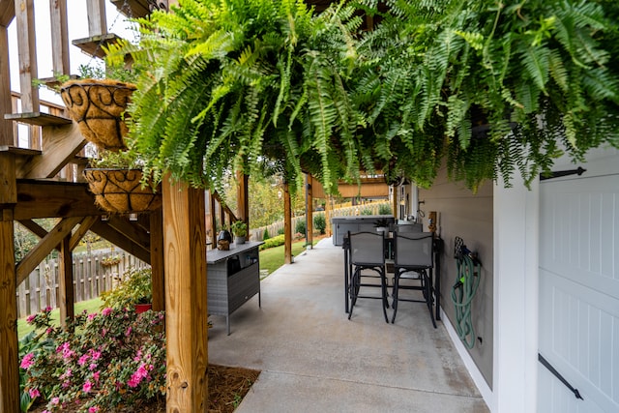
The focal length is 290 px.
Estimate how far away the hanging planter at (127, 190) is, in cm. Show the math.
Endpoints: (90, 191), (160, 192)
True size ~ 35.5 cm
Size in pixels = sqrt((160 - 90)**2 + (192 - 191)**2) = 70 px
Distance from the camera = focal length * true size / size in pixels = 290 * 35.5 / 70 = 147.1 cm
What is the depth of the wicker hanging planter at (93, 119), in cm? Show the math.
Endpoints: (59, 89), (136, 89)
True size ~ 27.4 cm
Size in pixels = 136 - 59 = 77 px
Distance from the camera = focal length * true size / size in pixels = 290 * 27.4 / 77 = 103.2 cm
